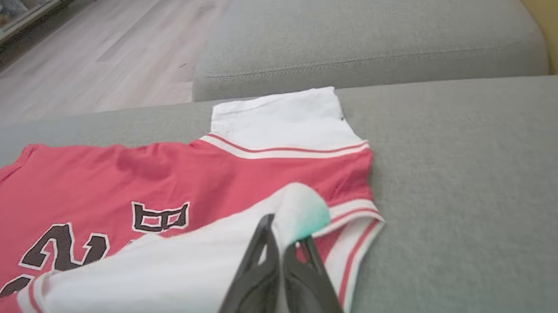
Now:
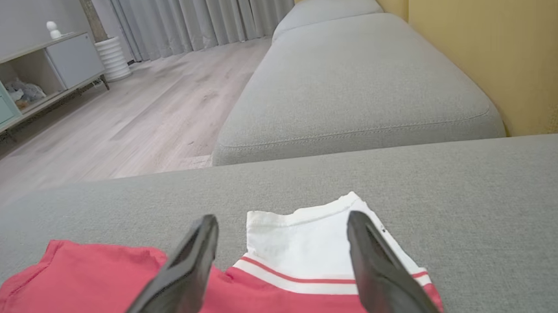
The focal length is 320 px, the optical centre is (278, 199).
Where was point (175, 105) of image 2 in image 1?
[167, 19]
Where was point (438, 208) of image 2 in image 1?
[452, 181]
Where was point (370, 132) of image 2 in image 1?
[379, 60]
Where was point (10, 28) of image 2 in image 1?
out of view
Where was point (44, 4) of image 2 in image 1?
out of view
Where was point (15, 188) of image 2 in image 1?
[2, 116]
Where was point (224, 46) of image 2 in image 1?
out of view
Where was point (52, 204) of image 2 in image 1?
[1, 148]
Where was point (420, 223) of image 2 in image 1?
[425, 202]
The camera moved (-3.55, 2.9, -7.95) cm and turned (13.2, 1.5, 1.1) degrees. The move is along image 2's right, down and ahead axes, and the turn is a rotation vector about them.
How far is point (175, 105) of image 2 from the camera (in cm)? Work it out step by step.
Match in image 1: (167, 19)
Lens distortion: small
With the camera's turn undone = (167, 19) rotated by (-13.2, -1.5, -1.1) degrees = (166, 107)
Shift in x = 166 − 175 = -9 px, too small to triangulate
Depth ≈ 207.1 cm
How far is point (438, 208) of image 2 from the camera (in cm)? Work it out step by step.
Match in image 1: (452, 181)
Lens distortion: small
With the camera's turn undone = (452, 181) rotated by (-13.2, -1.5, -1.1) degrees = (444, 252)
Shift in y = 252 − 208 = 44 px
Pixels from centre = 252 − 199 = 53 px
Depth = (focal length × move down − pixels from centre × move ahead) / shift = (320 × 2.9 − 53 × (-7.95)) / 44 = (928 − (-421.35)) / 44 = 1349.35 / 44 = 30.7 cm
